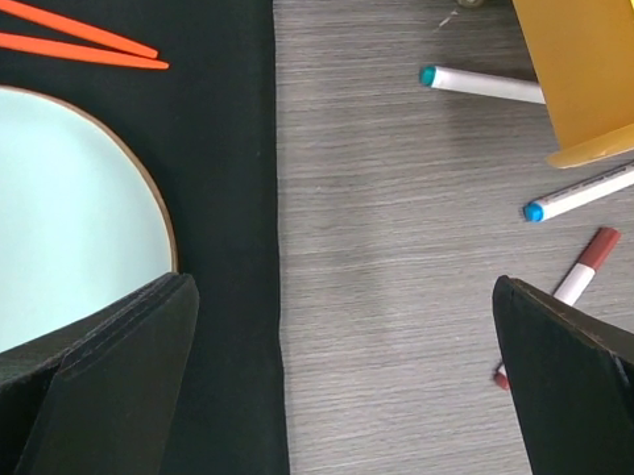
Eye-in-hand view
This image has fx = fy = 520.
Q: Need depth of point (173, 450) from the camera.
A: Roughly 299 millimeters.
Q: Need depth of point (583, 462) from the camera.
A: Roughly 90 millimeters.
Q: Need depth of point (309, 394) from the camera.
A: Roughly 311 millimeters.
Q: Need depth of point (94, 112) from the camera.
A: Roughly 303 millimeters.
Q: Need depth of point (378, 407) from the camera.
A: Roughly 312 millimeters.
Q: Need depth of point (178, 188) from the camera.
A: Roughly 302 millimeters.
